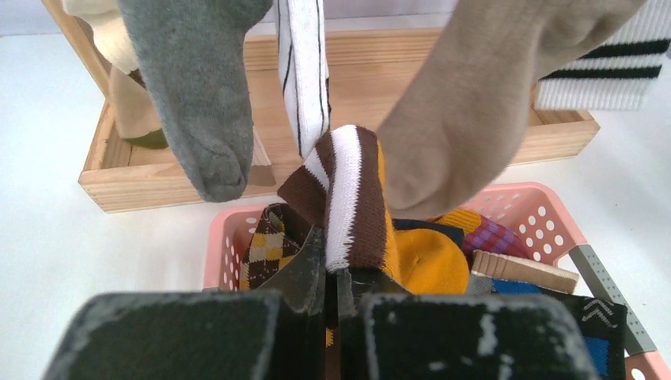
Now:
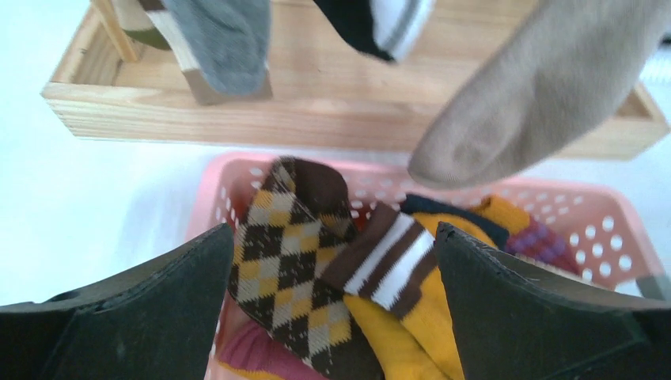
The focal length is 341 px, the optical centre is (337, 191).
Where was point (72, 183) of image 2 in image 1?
[108, 250]
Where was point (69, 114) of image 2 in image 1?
[100, 194]
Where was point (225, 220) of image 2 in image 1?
[232, 264]
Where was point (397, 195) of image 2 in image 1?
hidden
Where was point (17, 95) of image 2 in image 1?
[55, 185]
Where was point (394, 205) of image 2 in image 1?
hidden
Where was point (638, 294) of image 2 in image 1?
[569, 265]
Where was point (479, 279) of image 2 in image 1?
on the gripper
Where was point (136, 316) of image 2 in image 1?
on the gripper
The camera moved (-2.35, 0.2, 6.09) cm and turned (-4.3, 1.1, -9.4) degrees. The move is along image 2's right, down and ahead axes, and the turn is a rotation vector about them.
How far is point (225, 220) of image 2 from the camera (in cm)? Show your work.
Same point in image 1: (232, 264)
Lens distortion: small
With the camera's turn undone = (232, 264) rotated by (4.3, -1.1, 9.4) degrees = (218, 220)
Parallax in x = 218 - 225 = -7 px, too small to triangulate
Depth by eye ≈ 22.0 cm
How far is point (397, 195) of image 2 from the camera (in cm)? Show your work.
Same point in image 1: hidden, so can't triangulate
Depth by eye ≈ 24.7 cm
